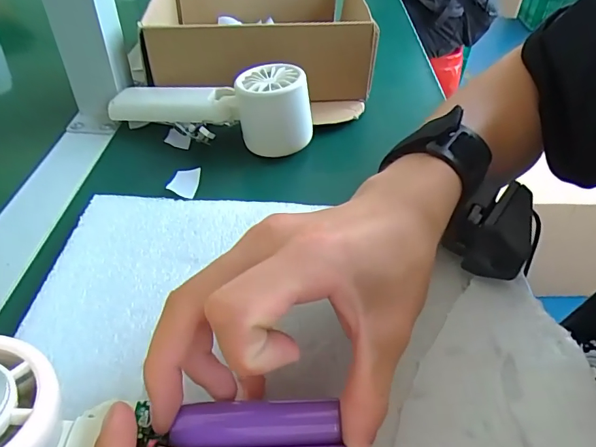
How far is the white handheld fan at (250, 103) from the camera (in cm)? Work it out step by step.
Edges: (108, 116), (307, 82)
True size ≈ 16.3 cm
Size in the image = √((307 - 108)² + (116 - 82)²) = 202 px
Focal length ≈ 440 px
Depth = focal length × true size / size in the image = 440 × 16.3 / 202 = 35.5 cm
